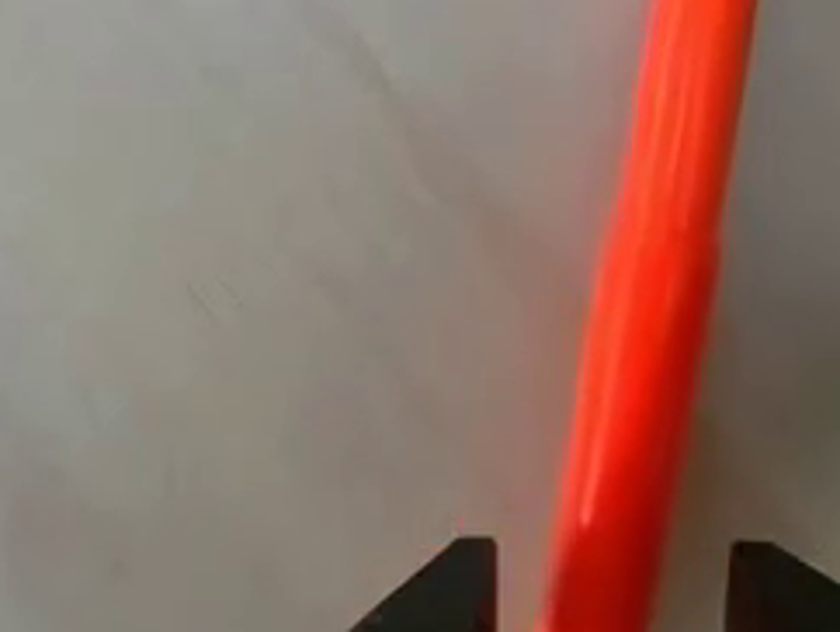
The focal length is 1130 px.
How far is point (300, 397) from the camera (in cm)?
12.2
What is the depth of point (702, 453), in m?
0.12
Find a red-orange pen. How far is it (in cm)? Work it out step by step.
Position in the image: (664, 241)
Opposite edges: (596, 301), (705, 321)
Size in pixels = √((705 - 596)² + (321 - 301)²) = 111 px
True size ≈ 1.1 cm
Distance = focal length · true size / size in pixels = 1130 · 1.1 / 111 = 11.2 cm
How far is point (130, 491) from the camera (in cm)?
12.4
